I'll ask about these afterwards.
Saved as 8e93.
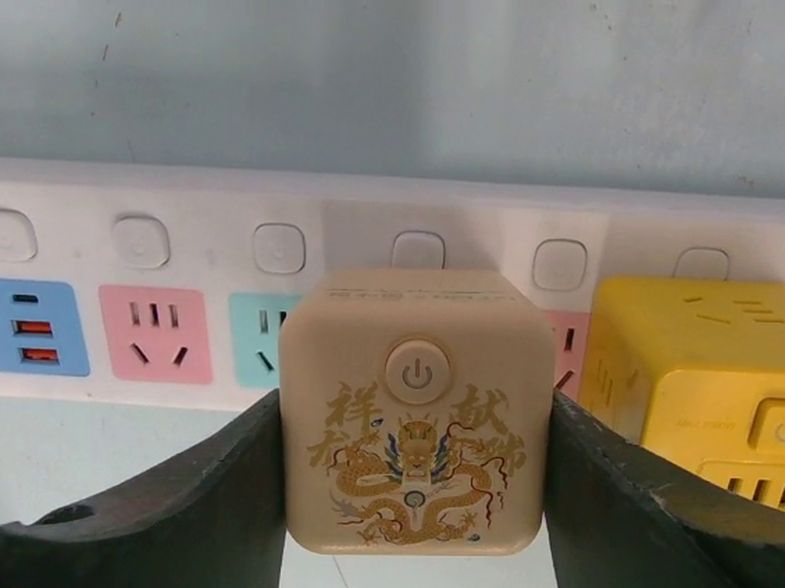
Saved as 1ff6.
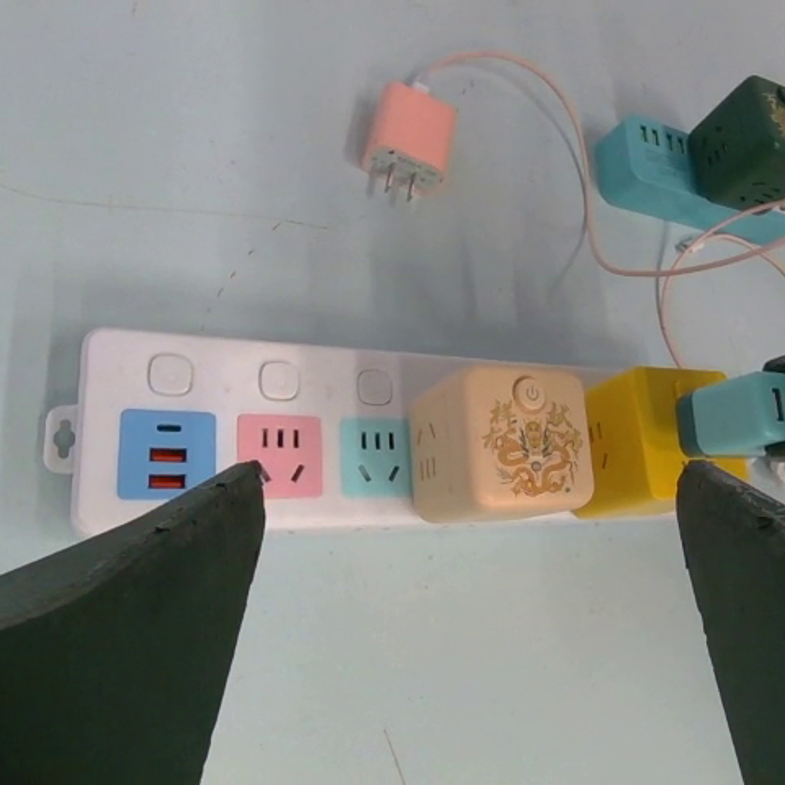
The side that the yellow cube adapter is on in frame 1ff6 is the right.
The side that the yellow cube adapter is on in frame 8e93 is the right.
